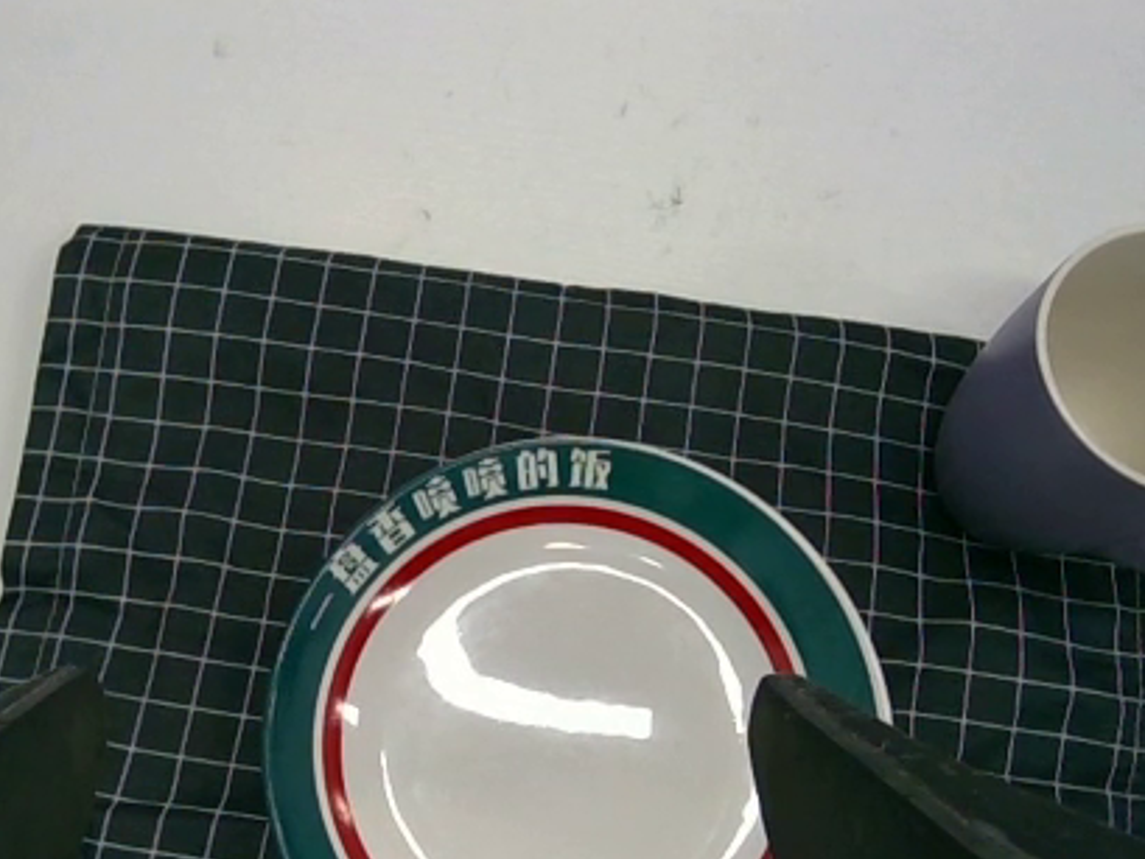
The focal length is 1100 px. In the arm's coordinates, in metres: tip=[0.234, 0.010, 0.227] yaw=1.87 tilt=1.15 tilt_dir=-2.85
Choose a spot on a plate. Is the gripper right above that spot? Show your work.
Plate: at (519, 670)
Going straight down, the gripper lands at: (444, 794)
Gap right in the picture ≈ 0.024 m
Gap up in the picture ≈ 0.041 m
Picture right, in the arm's axes = (cos(yaw), sin(yaw)) = (cos(1.87), sin(1.87)) = (-0.295, 0.956)
Picture up, in the arm's axes = (-sin(yaw), cos(yaw)) = (-0.956, -0.295)
Move = gap right * picture right + gap up * picture up = 0.024 * (-0.295, 0.956) + 0.041 * (-0.956, -0.295) = (-0.046, 0.011) m
New position = tip + move = (0.234, 0.010) + (-0.046, 0.011) = (0.188, 0.021) m
Length of the move = sqrt((-0.046)^2 + 0.011^2) = 0.047 m
Lined up (within 0.02 m)? 0.047 >= 0.02, so no
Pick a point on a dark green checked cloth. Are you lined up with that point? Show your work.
Dark green checked cloth: at (239, 395)
Going straight down, the gripper lands at: (444, 794)
Gap right in the picture ≈ -0.074 m
Gap up in the picture ≈ 0.137 m
Picture right, in the arm's axes = (cos(yaw), sin(yaw)) = (cos(1.87), sin(1.87)) = (-0.295, 0.956)
Picture up, in the arm's axes = (-sin(yaw), cos(yaw)) = (-0.956, -0.295)
Move = gap right * picture right + gap up * picture up = -0.074 * (-0.295, 0.956) + 0.137 * (-0.956, -0.295) = (-0.109, -0.111) m
New position = tip + move = (0.234, 0.010) + (-0.109, -0.111) = (0.125, -0.101) m
Length of the move = sqrt((-0.109)^2 + (-0.111)^2) = 0.156 m
Lined up (within 0.02 m)? 0.156 >= 0.02, so no
